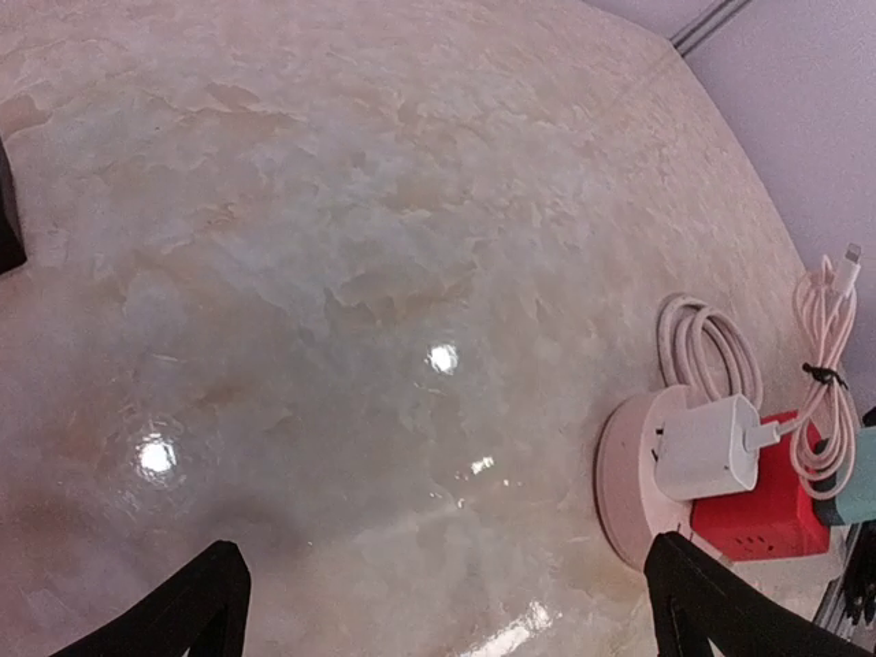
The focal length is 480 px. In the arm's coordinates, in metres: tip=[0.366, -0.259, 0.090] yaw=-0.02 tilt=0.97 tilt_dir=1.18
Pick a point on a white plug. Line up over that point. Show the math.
White plug: pixel (709, 448)
Going straight down, the gripper lands at: (340, 553)
Error right in the picture ≈ 0.140 m
Error up in the picture ≈ 0.033 m
Picture right, in the arm's axes = (cos(yaw), sin(yaw)) = (cos(-0.02), sin(-0.02)) = (1.000, -0.020)
Picture up, in the arm's axes = (-sin(yaw), cos(yaw)) = (0.020, 1.000)
Move = error right * picture right + error up * picture up = 0.140 * (1.000, -0.020) + 0.033 * (0.020, 1.000) = (0.141, 0.030) m
Goal = tip + move = (0.366, -0.259) + (0.141, 0.030) = (0.507, -0.229) m
Length of the move = sqrt(0.141^2 + 0.030^2) = 0.144 m
Already lined up (within 0.02 m)? 0.144 >= 0.02, so no
